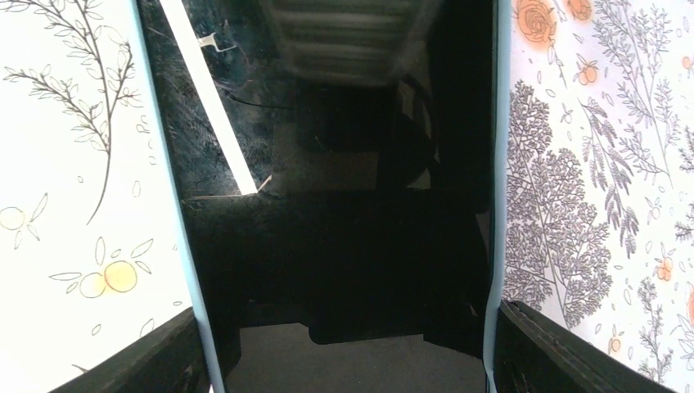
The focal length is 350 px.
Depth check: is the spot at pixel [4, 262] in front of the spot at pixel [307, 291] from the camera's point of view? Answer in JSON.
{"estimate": false}
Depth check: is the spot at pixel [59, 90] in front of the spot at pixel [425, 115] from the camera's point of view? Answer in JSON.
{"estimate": false}
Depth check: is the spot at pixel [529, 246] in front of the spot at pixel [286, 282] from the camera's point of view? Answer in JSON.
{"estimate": false}
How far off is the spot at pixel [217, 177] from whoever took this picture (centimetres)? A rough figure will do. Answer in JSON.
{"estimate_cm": 8}
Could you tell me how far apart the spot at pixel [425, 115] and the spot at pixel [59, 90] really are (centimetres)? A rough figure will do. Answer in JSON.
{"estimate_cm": 14}
